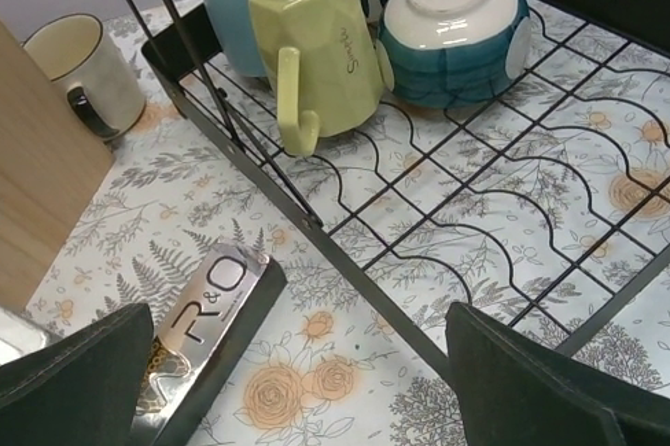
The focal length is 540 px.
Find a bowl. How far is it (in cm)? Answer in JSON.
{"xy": [455, 36], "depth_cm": 36.3}
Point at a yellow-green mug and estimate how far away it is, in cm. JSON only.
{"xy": [308, 18], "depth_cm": 33.9}
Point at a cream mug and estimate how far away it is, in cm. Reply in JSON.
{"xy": [73, 50], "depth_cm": 47.0}
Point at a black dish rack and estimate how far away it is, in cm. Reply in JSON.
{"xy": [617, 2], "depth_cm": 38.2}
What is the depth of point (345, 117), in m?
0.40
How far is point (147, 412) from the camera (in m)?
0.32
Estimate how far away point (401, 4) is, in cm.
38.4
